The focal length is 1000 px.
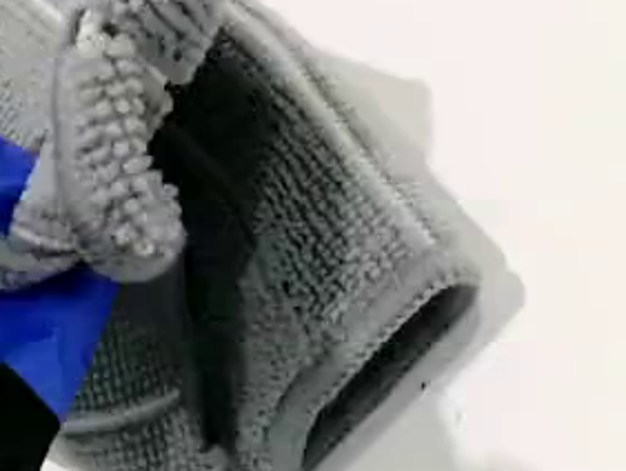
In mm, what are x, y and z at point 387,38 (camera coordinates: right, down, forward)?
(10, -27, 138)

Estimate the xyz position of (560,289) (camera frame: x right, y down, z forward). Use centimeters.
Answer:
(3.1, 0.7, 13.6)

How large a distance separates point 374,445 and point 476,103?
1.99 inches

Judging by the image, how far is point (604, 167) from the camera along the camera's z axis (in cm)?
12.9

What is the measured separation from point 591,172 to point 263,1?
0.05 meters

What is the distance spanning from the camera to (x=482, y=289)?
0.458 ft

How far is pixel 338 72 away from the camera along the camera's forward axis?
0.456ft

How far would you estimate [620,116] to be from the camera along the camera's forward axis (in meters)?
0.13

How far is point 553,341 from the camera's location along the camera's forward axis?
0.14 m

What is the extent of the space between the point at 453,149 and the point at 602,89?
0.067 ft

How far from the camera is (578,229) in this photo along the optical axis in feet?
0.44

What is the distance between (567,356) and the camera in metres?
0.14

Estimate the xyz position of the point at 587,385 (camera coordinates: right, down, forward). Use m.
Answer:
(0.035, 0.019, 0.137)

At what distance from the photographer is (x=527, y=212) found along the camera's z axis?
0.443 ft

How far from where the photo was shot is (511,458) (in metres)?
0.14
